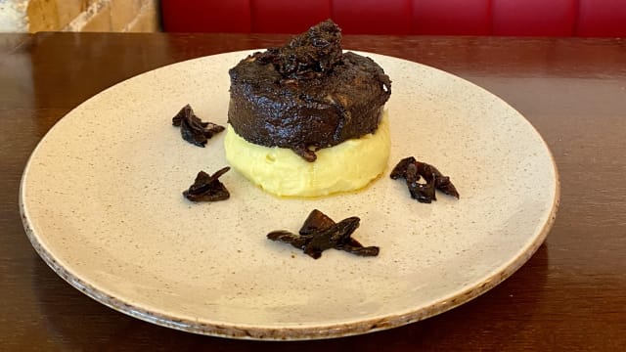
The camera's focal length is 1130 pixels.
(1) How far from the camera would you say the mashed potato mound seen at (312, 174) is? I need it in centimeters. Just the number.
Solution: 59.0
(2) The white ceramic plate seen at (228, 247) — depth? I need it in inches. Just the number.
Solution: 21.5
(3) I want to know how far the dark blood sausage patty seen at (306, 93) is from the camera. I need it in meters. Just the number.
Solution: 0.577
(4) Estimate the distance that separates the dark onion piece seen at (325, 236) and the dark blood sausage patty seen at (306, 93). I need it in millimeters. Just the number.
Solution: 80
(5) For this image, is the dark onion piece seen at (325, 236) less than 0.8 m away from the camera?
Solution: Yes
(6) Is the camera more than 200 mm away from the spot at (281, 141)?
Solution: Yes
